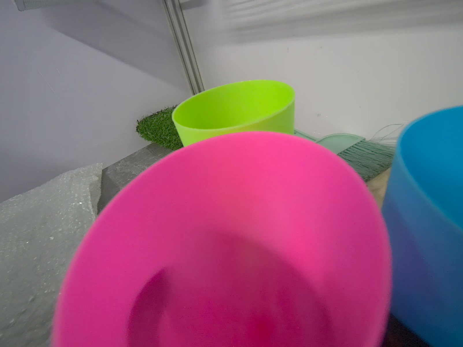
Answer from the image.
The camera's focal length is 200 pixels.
In the photo, the bubble wrap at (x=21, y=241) is found to the left of the gripper.
Only counting the approach direction, the bubble wrap is forward of the fingertip plane by 15.5cm.
